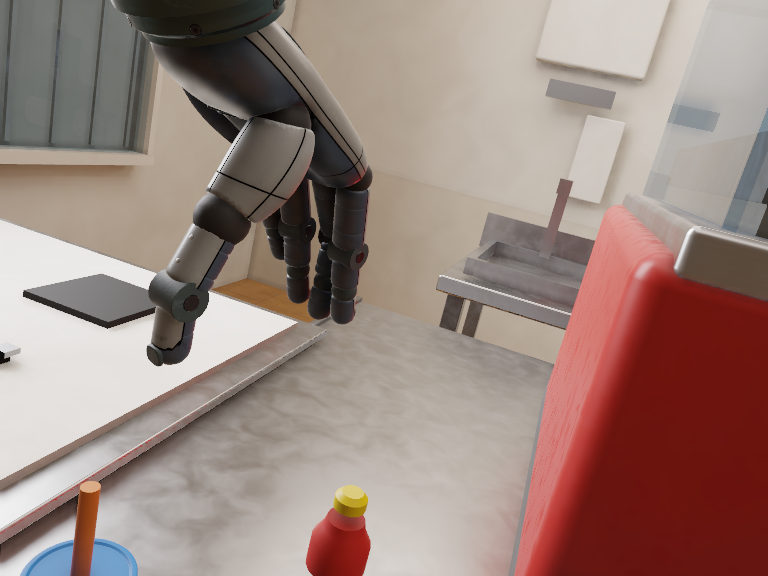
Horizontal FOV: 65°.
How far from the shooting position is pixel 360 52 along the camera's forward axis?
4.098m

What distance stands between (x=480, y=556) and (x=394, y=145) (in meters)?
3.541

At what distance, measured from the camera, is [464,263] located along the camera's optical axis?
7.603 feet

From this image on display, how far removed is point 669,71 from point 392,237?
6.533 feet

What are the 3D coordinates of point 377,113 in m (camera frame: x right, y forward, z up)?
(-0.045, 4.138, 1.197)

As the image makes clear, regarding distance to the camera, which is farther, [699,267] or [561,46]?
[561,46]

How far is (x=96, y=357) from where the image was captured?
1.090 m

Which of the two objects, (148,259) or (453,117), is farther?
(453,117)

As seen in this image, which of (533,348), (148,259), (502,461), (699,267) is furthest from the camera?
(533,348)

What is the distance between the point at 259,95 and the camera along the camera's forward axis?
0.223 m

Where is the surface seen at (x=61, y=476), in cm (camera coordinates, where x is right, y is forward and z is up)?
(-42.3, 79.1, -24.7)

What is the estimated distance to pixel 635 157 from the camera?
368.8cm

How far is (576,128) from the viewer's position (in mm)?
3762

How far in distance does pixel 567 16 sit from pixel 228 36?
3.877 metres

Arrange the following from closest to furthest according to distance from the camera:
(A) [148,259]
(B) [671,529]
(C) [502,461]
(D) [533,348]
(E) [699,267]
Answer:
1. (E) [699,267]
2. (B) [671,529]
3. (C) [502,461]
4. (A) [148,259]
5. (D) [533,348]

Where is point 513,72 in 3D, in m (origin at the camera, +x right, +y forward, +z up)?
(0.819, 3.817, 1.363)

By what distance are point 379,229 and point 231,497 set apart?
348.3 centimetres

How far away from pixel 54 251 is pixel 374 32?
3.046 m

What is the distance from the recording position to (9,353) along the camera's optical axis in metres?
0.991

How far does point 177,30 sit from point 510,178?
3.898 meters

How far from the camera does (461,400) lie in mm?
1388

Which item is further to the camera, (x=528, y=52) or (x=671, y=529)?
(x=528, y=52)

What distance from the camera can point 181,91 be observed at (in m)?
3.332
